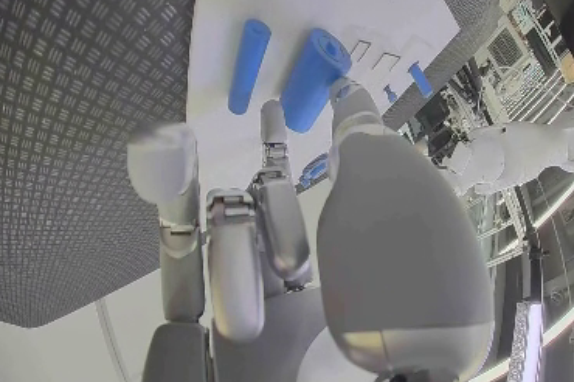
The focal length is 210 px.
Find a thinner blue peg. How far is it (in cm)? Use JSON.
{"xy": [250, 65], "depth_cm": 10.0}
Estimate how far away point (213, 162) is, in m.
0.18
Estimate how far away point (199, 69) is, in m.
0.10
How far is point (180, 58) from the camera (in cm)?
9.0
